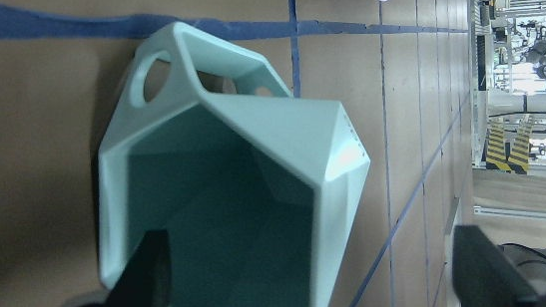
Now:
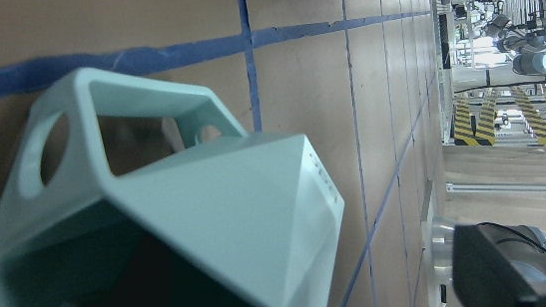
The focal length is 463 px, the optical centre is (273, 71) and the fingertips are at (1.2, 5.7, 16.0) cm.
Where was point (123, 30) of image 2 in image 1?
[200, 2]
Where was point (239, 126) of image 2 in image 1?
[287, 89]
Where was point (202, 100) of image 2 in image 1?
[258, 64]
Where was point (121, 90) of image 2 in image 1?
[202, 44]
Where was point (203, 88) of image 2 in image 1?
[259, 55]
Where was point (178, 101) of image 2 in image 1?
[241, 62]
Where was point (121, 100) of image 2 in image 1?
[200, 53]
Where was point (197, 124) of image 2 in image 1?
[252, 85]
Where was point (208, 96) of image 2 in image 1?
[263, 62]
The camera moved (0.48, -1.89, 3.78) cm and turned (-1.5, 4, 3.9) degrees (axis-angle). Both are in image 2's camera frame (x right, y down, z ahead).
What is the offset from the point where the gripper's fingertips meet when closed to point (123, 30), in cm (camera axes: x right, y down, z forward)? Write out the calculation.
Match in image 1: (200, 2)
Lens distortion: small
Corrected for the turn = (200, 2) rotated by (1.5, -4, -3.9) degrees = (161, -5)
Parallax in x = 161 - 123 = 38 px
Pixels from centre = 161 - 273 = -112 px
Depth = (focal length * move right - pixels from centre * move ahead) / parallax = (463 * 0.48 - (-112) * 3.78) / 38 = (222.24 - (-423.36)) / 38 = 645.6 / 38 = 17.0 cm
Right of the camera = (x - centre x) * depth / focal length = (123 - 273) * 17.0 / 463 = -5.5 cm
Down from the camera = (y - centre y) * depth / focal length = (30 - 71) * 17.0 / 463 = -1.5 cm
Offset = (right, down, depth) - fingertips = (-5.5, -1.5, 17.0) - (1.2, 5.7, 16.0) = (-6.7, -7.2, 1.0) cm
If I closed now, would that point be between the fingertips? no
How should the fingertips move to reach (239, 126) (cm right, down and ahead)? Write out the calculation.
Match in image 1: (287, 89)
Lens distortion: small
Corrected for the turn = (287, 89) rotated by (1.5, -4, -3.9) degrees = (255, 77)
Parallax in y = 77 - 126 = -49 px
Pixels from centre = 77 - 71 = 6 px
Depth = (focal length * move down - pixels from centre * move ahead) / parallax = (463 * (-1.89) - 6 * 3.78) / (-49) = (-875.07 - 22.68) / (-49) = -897.75 / (-49) = 18.3 cm
Right of the camera = (x - centre x) * depth / focal length = (239 - 273) * 18.3 / 463 = -1.3 cm
Down from the camera = (y - centre y) * depth / focal length = (126 - 71) * 18.3 / 463 = 2.2 cm
Offset = (right, down, depth) - fingertips = (-1.3, 2.2, 18.3) - (1.2, 5.7, 16.0) = (-2.5, -3.5, 2.3) cm
If I closed now, would that point be between the fingertips? no
